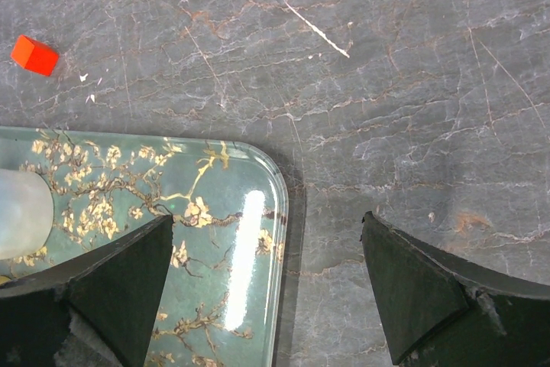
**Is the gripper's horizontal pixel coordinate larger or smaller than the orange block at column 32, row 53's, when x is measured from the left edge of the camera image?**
larger

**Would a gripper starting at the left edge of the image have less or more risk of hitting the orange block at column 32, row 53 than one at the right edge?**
more

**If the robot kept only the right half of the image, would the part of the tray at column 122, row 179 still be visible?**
no

